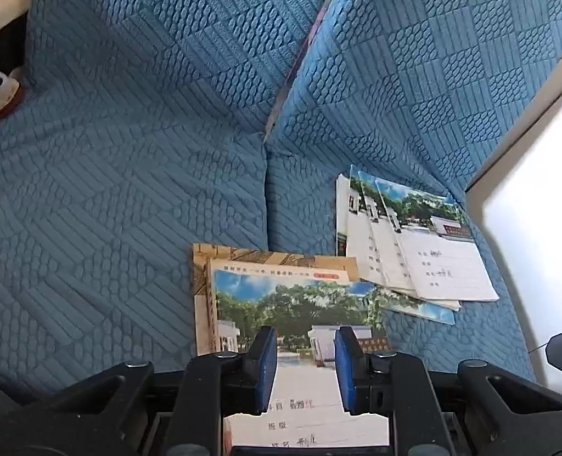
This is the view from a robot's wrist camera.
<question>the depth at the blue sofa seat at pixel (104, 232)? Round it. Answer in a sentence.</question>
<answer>The blue sofa seat at pixel (104, 232) sits 38 cm from the camera.</answer>
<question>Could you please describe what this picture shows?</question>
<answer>A black gripper is positioned over a stack of paper booklets with printed outdoor scenes on their covers, with more booklets fanned out nearby on a blue quilted fabric surface.</answer>
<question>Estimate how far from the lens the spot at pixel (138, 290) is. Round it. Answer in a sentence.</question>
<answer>The distance between the lens and the spot at pixel (138, 290) is 36 cm.</answer>
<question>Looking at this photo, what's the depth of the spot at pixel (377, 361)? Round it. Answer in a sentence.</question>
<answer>The spot at pixel (377, 361) is at a depth of 10 cm.</answer>
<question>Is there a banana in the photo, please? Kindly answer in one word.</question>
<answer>No</answer>
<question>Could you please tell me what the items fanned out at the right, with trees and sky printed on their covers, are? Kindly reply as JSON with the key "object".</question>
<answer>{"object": "paper booklets"}</answer>
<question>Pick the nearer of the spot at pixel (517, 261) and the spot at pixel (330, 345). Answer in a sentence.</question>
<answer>Of the spot at pixel (517, 261) and the spot at pixel (330, 345), the one in front from the camera's view is the spot at pixel (330, 345).</answer>
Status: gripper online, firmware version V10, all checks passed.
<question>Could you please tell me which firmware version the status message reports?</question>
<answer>The status message reports firmware version V10.</answer>
